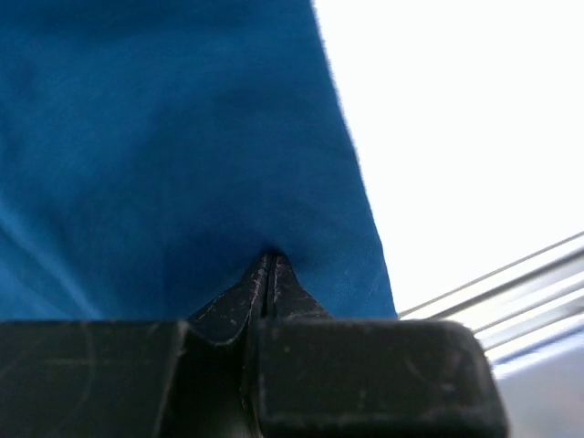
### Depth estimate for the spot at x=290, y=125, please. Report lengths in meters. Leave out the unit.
0.122

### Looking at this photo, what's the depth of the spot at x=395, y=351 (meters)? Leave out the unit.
0.032

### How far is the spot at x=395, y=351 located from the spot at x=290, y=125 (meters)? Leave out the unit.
0.100

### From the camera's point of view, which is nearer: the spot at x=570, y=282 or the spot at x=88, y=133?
spot at x=88, y=133

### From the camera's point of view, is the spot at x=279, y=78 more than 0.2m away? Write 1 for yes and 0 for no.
0

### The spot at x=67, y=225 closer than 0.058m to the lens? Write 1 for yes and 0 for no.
0

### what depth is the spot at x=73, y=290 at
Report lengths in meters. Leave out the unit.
0.144

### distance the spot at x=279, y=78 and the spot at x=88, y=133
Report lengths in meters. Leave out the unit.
0.063

